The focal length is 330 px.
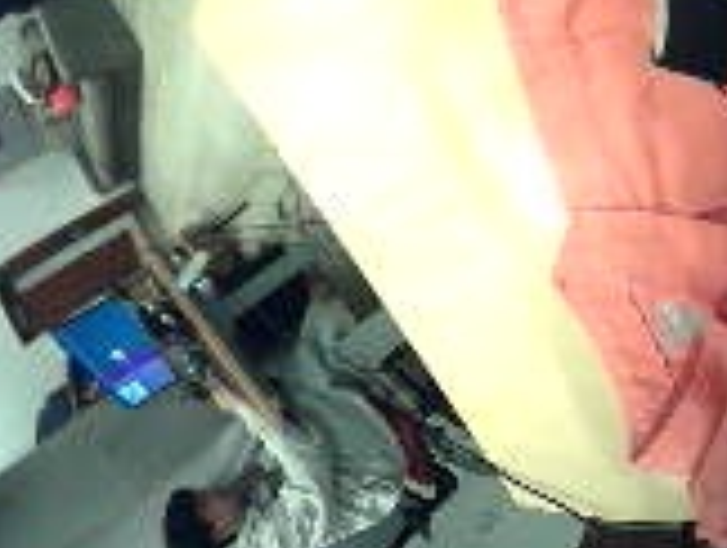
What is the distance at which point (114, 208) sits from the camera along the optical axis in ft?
10.79

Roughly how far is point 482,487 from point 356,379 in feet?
4.18

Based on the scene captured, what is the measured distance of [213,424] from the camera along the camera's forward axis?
5.932ft

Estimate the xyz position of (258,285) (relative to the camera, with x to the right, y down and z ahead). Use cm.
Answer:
(-33.5, 3.9, 103.8)

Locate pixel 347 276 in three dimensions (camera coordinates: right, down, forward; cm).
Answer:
(-7.7, 1.3, 168.6)

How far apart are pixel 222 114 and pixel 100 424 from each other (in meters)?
1.96

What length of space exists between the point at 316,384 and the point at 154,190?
10.907 feet

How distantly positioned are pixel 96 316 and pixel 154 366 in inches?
19.68

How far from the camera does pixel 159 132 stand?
7.684 ft

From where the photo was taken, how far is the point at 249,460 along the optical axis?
111.4cm

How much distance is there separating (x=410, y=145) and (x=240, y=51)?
204 millimetres

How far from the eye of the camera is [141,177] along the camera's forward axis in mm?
3351

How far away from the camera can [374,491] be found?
3.435 ft

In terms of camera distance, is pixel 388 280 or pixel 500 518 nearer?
pixel 388 280

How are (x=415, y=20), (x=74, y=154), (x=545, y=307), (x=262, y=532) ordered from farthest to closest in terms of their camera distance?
(x=74, y=154) > (x=262, y=532) > (x=545, y=307) > (x=415, y=20)

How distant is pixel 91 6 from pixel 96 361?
2656mm

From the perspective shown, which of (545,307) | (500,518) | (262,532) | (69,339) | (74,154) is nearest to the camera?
(545,307)

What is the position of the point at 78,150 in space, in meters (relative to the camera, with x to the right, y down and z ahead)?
(-3.288, -1.412, 2.901)

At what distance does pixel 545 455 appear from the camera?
0.33m

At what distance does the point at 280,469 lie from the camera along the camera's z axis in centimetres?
112.2

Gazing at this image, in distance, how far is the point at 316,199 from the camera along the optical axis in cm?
33.6

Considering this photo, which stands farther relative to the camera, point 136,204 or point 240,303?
point 136,204
